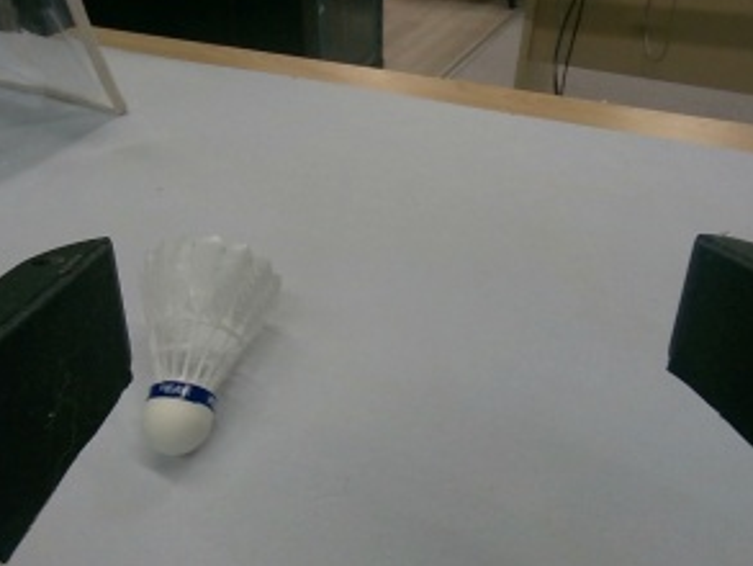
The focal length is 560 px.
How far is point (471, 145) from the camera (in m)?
0.407
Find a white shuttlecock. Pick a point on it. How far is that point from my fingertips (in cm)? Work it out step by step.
Where the fingertips would meet: pixel (403, 299), depth ≈ 11.2 cm
White shuttlecock: pixel (209, 286), depth ≈ 22.3 cm
Ahead = object depth − fingertip depth = 22.3 − 11.2 = 11.1 cm
Right of the fingertips ≈ -6.8 cm
Down from the fingertips ≈ 0.1 cm
Straight-line distance = √(ahead² + right² + down²) = √(11.1² + (-6.8)² + 0.1²) = 13.0 cm
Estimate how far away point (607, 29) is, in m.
1.382
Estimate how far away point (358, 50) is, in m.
2.087
